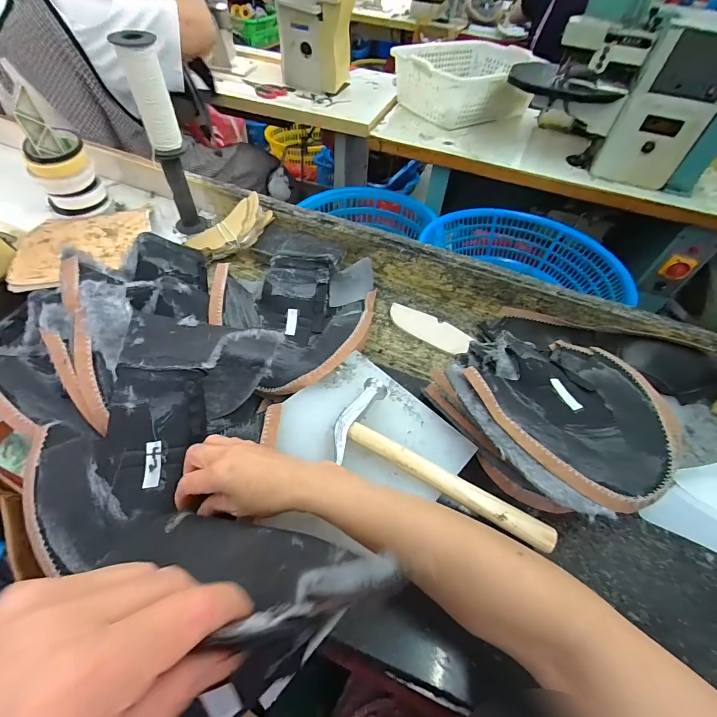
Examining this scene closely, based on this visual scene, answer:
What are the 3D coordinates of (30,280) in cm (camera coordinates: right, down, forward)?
(-46.8, -11.1, 51.7)

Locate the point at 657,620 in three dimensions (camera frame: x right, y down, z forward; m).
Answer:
(0.285, 0.251, 0.347)

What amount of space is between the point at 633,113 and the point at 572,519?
1.092 meters

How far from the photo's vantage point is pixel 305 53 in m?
1.137

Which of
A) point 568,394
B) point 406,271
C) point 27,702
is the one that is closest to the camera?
point 27,702

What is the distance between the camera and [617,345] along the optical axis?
54.2 cm

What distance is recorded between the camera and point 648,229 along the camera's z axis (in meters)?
1.073

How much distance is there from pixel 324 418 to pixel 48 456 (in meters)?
0.272

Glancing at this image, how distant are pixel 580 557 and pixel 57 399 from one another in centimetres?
58.3

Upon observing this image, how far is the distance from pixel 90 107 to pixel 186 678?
1056mm

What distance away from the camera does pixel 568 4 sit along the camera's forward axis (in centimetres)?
175.1

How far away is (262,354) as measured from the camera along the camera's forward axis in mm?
470

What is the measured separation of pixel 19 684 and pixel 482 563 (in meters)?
0.245

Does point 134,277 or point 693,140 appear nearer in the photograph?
point 134,277

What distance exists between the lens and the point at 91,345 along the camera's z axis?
0.393 metres

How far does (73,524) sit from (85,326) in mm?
201

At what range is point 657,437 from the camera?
1.282 ft

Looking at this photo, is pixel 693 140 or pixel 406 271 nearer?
pixel 406 271

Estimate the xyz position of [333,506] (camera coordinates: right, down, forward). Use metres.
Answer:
(-0.020, 0.119, 0.292)

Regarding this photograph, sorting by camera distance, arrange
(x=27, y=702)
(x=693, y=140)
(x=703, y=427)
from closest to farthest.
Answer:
(x=27, y=702)
(x=703, y=427)
(x=693, y=140)

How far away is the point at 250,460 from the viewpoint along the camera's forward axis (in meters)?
0.315

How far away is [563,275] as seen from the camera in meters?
1.049

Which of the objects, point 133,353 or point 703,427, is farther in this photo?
point 703,427
